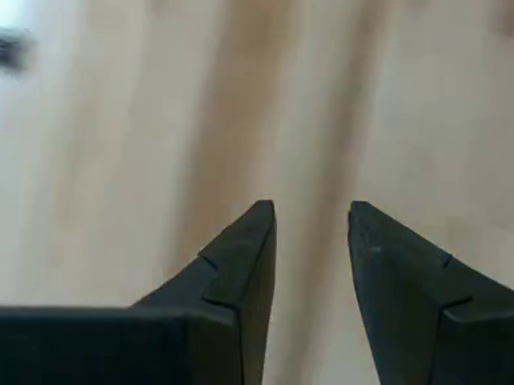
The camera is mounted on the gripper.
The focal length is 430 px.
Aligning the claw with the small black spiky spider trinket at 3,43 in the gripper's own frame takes 18.0 centimetres left and 2.6 centimetres up.
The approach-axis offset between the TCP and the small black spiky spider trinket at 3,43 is 17.3 centimetres.
